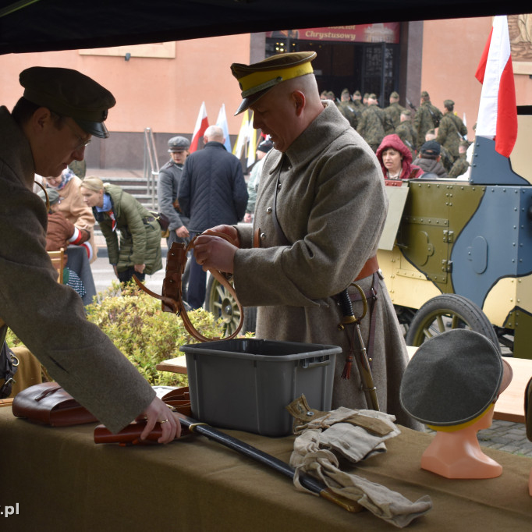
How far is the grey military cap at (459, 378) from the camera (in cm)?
187.5
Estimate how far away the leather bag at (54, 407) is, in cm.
229.9
